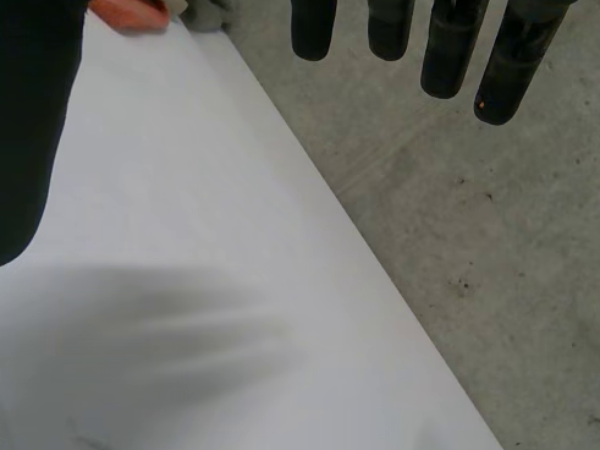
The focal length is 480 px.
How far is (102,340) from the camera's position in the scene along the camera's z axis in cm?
21.5

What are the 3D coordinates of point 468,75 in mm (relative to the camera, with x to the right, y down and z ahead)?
(222, -197, 636)

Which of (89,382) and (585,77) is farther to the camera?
(585,77)

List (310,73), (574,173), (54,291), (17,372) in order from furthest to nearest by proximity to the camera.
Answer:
(310,73)
(574,173)
(54,291)
(17,372)

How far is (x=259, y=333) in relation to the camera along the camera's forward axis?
0.316 m

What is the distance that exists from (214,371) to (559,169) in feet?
1.638

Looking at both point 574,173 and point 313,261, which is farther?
point 574,173

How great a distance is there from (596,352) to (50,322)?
569 mm

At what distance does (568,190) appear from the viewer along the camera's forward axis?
571mm

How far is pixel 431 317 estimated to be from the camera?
0.634 metres

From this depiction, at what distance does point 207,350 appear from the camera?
0.870 feet

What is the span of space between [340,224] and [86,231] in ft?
1.366

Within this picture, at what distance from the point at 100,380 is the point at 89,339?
0.065ft

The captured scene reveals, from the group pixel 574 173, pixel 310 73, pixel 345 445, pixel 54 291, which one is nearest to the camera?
pixel 54 291

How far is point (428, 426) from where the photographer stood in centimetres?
43.7

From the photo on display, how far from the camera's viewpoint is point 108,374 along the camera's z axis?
0.675 feet

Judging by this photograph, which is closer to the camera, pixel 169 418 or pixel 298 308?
pixel 169 418

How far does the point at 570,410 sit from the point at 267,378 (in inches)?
17.24

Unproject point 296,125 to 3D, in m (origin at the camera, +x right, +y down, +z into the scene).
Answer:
(-0.006, -0.156, 0.756)

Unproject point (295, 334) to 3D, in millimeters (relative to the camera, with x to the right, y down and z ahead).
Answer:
(-4, 80, 350)

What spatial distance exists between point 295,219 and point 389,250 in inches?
8.42

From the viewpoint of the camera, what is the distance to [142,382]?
0.218 metres

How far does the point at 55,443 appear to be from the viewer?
0.171 meters
